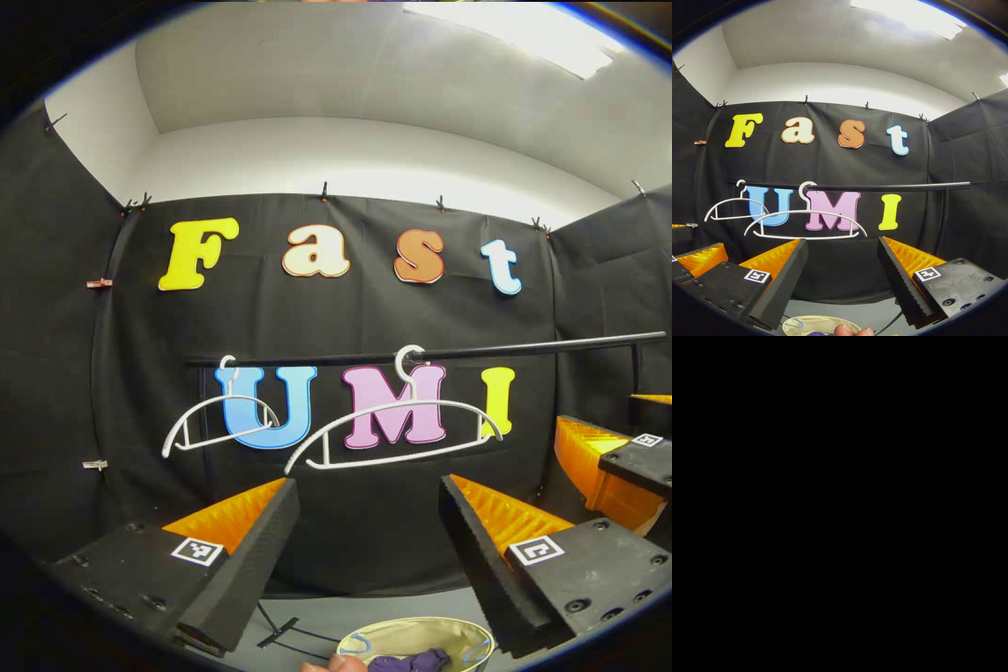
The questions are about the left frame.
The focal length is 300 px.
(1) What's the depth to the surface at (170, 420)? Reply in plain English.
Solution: The surface at (170, 420) lies at roughly 34.6 inches from the camera.
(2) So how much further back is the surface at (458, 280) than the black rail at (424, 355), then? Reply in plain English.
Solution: Relative to the black rail at (424, 355), the surface at (458, 280) is further back by 24.5 inches.
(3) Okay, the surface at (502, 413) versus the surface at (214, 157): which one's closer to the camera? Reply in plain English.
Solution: Between the surface at (502, 413) and the surface at (214, 157), the lens is nearest to the surface at (502, 413).
